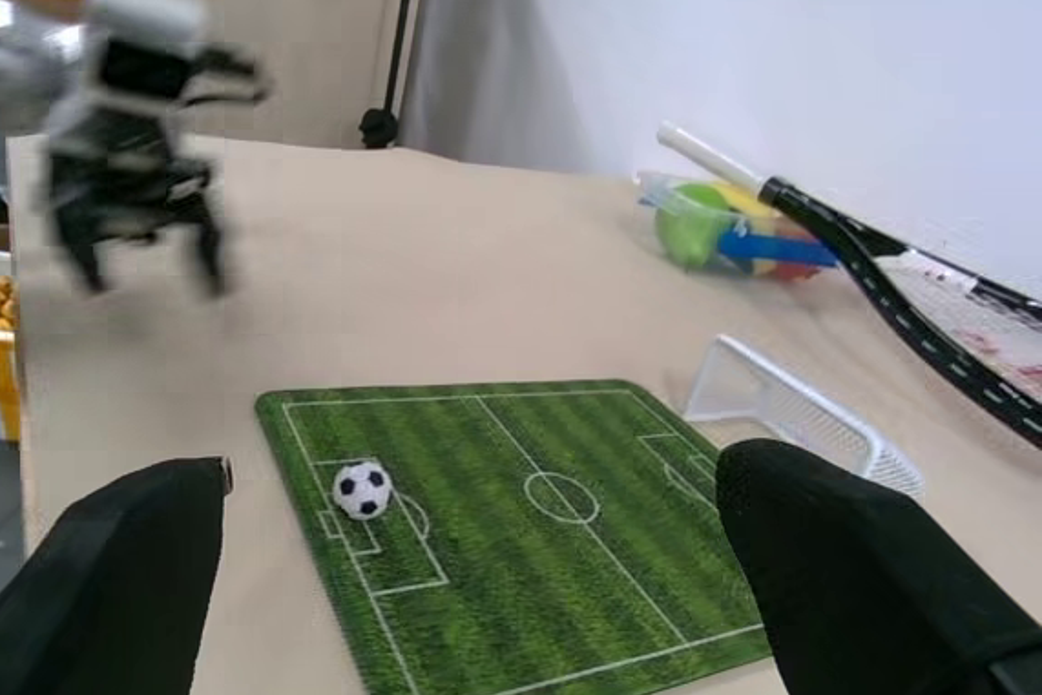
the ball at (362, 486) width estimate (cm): 2.3
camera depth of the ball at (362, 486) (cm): 27.8
